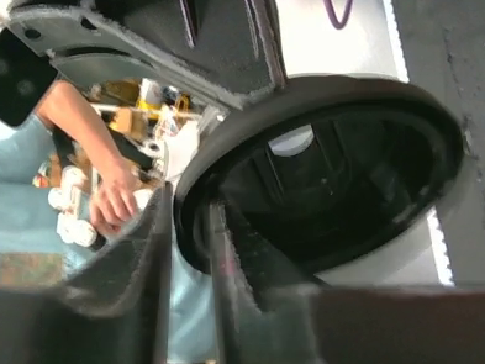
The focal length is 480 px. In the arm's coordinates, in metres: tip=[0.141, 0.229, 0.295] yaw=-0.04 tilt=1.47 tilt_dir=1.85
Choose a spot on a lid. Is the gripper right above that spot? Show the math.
Lid: at (336, 162)
Where the gripper would land: (379, 211)
Offset right in the image ≈ 0.001 m
Offset up in the image ≈ 0.016 m
Image right, in the arm's axes = (cos(yaw), sin(yaw)) = (cos(-0.04), sin(-0.04)) = (0.999, -0.040)
Image up, in the arm's axes = (-sin(yaw), cos(yaw)) = (0.040, 0.999)
Move = offset right * image right + offset up * image up = 0.001 * (0.999, -0.040) + 0.016 * (0.040, 0.999) = (0.002, 0.016) m
Target = tip + move = (0.141, 0.229) + (0.002, 0.016) = (0.143, 0.245) m
Length of the move = sqrt(0.002^2 + 0.016^2) = 0.016 m
Lined up (within 0.02 m)? 0.016 < 0.02, so yes
